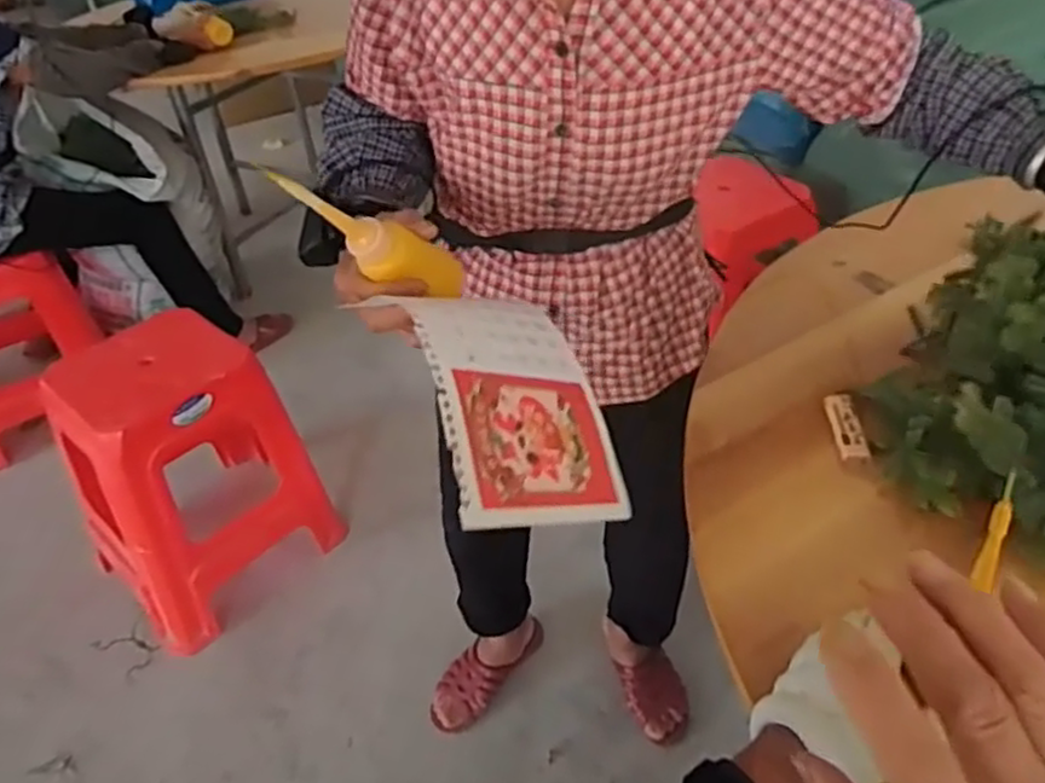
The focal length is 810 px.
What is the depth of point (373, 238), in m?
0.55
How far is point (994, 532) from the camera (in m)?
0.40
